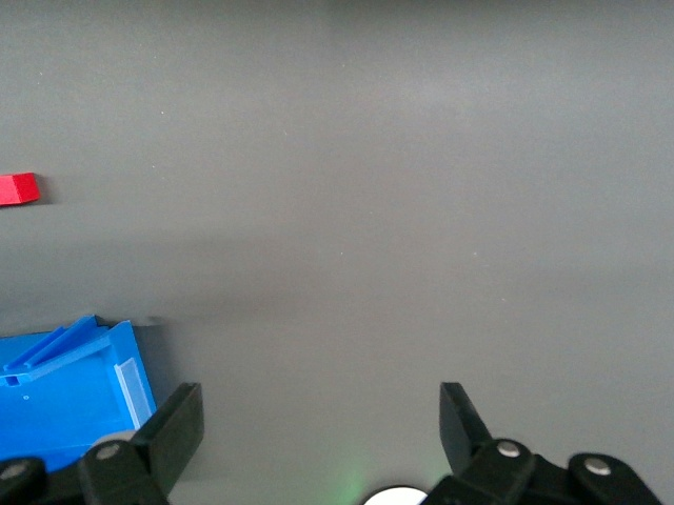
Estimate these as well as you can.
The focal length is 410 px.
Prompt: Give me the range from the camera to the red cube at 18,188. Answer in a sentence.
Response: The distance from the camera to the red cube at 18,188 comes out to 50.3 cm.

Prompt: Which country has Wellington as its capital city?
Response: New Zealand

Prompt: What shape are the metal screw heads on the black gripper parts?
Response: Round

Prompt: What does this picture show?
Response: A robot gripper's black fingers reach over a grey surface, with a blue plastic bin and a red block at the left edge and part of a white rounded object at the bottom.

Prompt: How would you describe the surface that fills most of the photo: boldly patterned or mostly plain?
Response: It is mostly plain, with a few tiny pale specks scattered over it.

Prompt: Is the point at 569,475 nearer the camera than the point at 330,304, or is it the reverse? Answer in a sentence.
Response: In the depth comparison of the point at 569,475 and the point at 330,304, the closer one is the point at 569,475.

